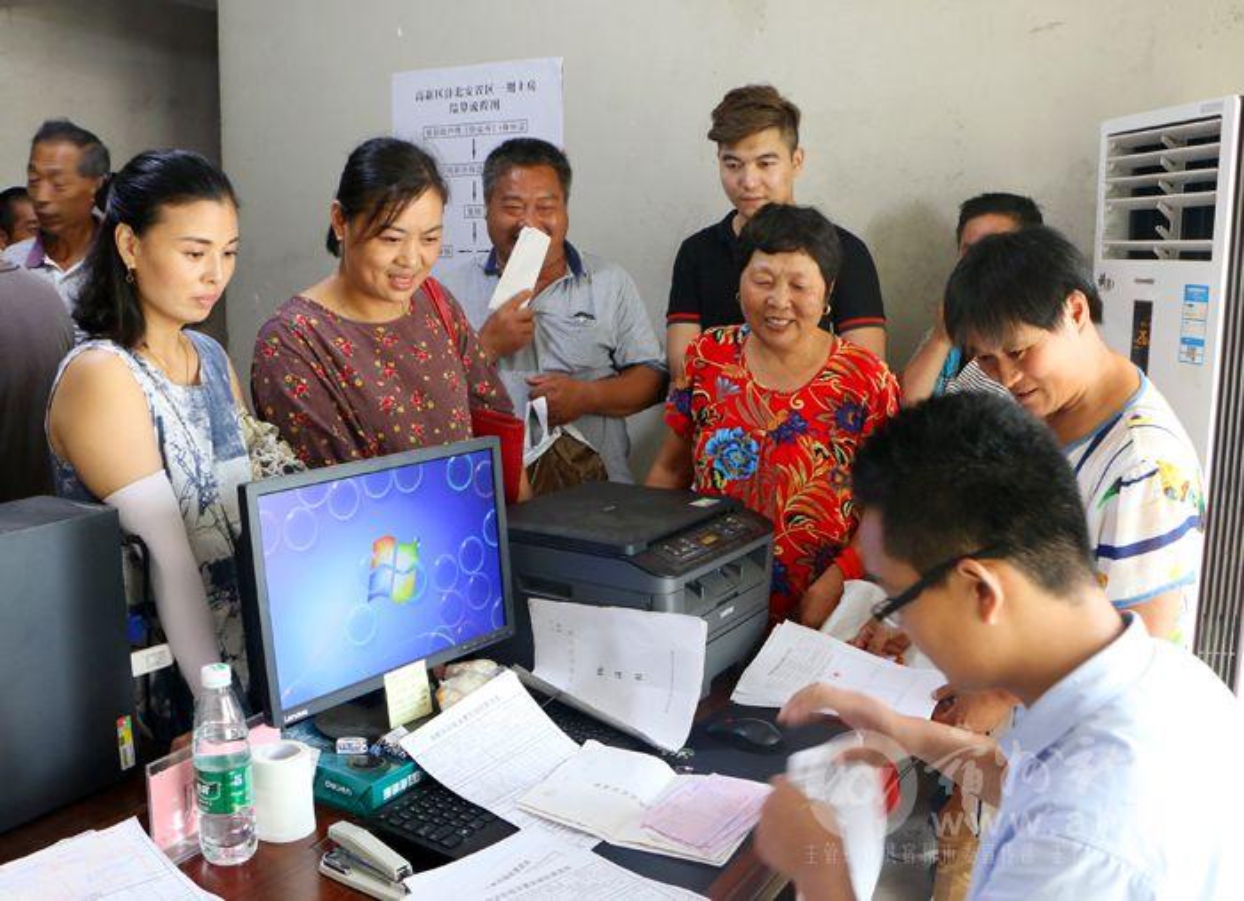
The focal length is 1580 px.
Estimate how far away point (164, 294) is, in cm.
224.5
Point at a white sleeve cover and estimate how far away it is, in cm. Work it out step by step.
Location: (171, 571)
Endpoints: (141, 478), (198, 693)
Span in the image = sqrt((198 - 141)**2 + (693 - 478)**2) = 222 px
Actual span ~ 29.8 cm
Depth = focal length * actual span / span in the image = 1580 * 29.8 / 222 = 212.1 cm
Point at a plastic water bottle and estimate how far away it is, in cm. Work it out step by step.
Location: (223, 772)
Endpoints: (215, 663), (230, 866)
Span in the image = sqrt((230 - 215)**2 + (866 - 663)**2) = 204 px
Actual span ~ 23.8 cm
Depth = focal length * actual span / span in the image = 1580 * 23.8 / 204 = 184.3 cm
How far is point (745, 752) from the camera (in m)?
2.13
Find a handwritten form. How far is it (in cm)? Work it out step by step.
Location: (836, 669)
Endpoints: (752, 663), (942, 685)
Span in the image = sqrt((942 - 752)**2 + (685 - 663)**2) = 191 px
Actual span ~ 28.2 cm
Depth = focal length * actual span / span in the image = 1580 * 28.2 / 191 = 233.3 cm
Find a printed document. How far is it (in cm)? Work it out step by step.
Location: (647, 804)
Endpoints: (535, 786), (754, 823)
Span in the image = sqrt((754 - 535)**2 + (823 - 786)**2) = 222 px
Actual span ~ 27.7 cm
Depth = focal length * actual span / span in the image = 1580 * 27.7 / 222 = 197.1 cm
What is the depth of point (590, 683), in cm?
224.0
